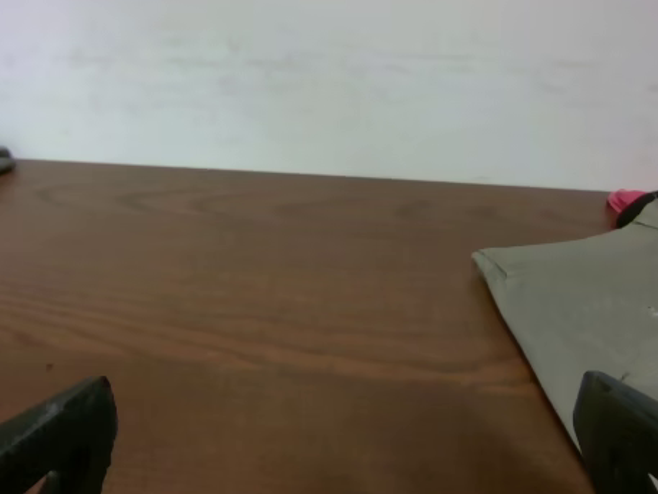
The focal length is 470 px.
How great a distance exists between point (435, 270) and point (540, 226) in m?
0.15

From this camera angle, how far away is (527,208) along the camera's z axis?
1.773 ft

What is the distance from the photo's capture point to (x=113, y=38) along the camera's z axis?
22.05 inches

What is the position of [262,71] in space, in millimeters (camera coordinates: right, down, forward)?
(-78, -208, 553)

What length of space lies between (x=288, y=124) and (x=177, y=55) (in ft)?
0.50

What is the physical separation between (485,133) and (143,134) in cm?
43.8

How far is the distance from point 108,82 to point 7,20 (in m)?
0.13

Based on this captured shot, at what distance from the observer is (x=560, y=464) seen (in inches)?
10.56

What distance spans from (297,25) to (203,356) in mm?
378

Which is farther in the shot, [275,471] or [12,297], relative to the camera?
[12,297]

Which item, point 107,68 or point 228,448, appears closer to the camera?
point 228,448

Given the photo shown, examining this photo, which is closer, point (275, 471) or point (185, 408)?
point (275, 471)

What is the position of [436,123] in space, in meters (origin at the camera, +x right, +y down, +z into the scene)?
(0.130, -0.149, 0.556)

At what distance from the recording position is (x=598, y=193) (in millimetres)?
570

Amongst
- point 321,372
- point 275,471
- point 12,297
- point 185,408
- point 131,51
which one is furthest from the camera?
point 131,51

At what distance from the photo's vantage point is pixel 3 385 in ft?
1.07

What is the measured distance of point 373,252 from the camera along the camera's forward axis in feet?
1.52

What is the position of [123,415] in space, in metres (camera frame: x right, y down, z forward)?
(-0.132, 0.108, 0.303)

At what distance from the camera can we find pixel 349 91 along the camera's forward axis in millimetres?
551

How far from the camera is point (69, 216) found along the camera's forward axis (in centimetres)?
52.7

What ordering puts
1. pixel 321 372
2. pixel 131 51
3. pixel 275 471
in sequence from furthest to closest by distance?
1. pixel 131 51
2. pixel 321 372
3. pixel 275 471

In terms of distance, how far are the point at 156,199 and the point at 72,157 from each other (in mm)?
186

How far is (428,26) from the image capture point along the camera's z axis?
50.4 centimetres
